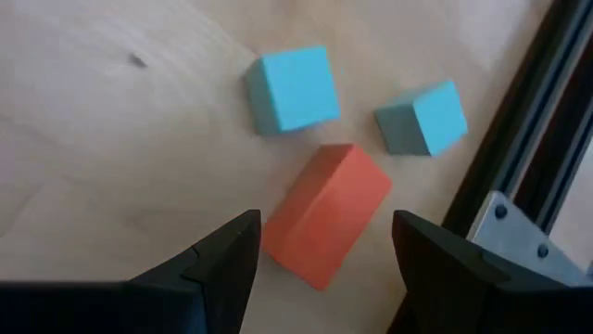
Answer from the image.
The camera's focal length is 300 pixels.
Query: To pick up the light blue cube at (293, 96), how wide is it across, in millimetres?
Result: roughly 37 millimetres
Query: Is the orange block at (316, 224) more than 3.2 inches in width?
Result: No.
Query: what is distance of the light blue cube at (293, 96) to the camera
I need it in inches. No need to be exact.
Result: 5 inches or so.
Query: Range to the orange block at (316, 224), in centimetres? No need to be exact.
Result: Somewhere near 13 centimetres.
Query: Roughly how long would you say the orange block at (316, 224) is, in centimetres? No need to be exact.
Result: It measures roughly 6 centimetres.
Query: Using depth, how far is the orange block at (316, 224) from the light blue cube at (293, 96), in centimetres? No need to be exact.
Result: Somewhere around 5 centimetres.
